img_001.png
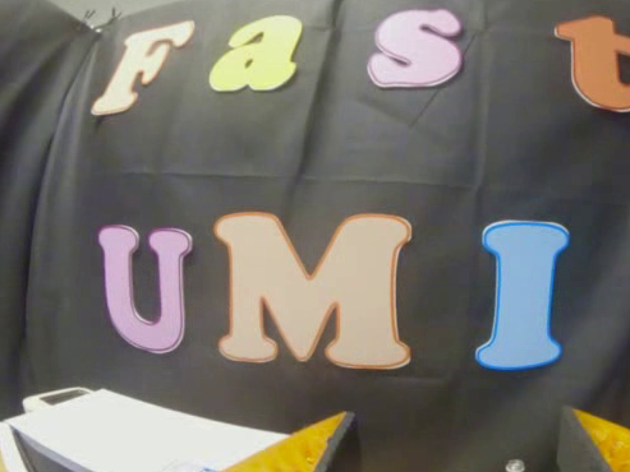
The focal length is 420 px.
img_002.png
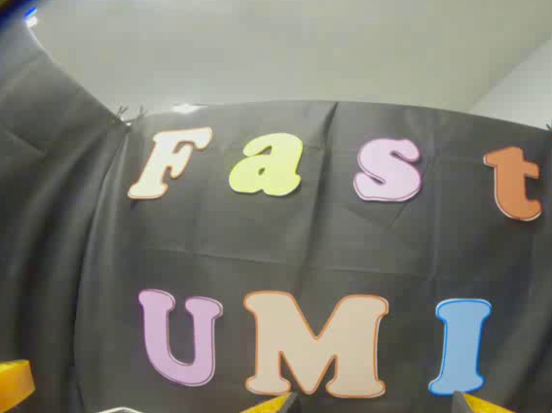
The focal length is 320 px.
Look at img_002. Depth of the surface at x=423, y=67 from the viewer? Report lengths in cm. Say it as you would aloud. one hundred eighty-two centimetres
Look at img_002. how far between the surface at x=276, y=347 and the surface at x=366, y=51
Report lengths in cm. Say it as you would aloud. two hundred four centimetres
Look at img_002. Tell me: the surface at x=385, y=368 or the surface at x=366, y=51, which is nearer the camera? the surface at x=385, y=368
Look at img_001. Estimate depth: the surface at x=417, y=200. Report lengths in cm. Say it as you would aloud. seventy-one centimetres
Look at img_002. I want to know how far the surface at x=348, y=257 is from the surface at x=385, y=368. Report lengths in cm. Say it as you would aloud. thirty-five centimetres
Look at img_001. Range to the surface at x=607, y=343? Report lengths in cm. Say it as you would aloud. fifty-eight centimetres
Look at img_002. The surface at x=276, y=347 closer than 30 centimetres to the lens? no
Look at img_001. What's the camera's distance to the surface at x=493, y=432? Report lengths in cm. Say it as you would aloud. sixty-four centimetres
